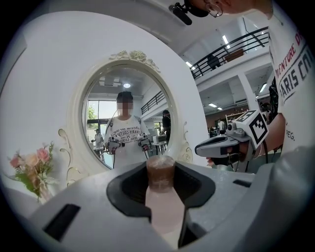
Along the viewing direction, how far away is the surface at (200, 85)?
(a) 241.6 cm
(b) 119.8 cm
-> (a) 241.6 cm
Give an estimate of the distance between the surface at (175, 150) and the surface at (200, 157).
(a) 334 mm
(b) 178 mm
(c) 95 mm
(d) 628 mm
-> (a) 334 mm
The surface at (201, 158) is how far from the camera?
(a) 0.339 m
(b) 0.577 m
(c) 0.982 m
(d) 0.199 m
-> (b) 0.577 m
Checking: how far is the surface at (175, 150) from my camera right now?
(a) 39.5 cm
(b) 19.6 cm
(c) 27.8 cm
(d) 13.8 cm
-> (a) 39.5 cm
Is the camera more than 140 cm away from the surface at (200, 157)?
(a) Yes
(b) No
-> (b) No
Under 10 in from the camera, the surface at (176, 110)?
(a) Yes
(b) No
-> (b) No
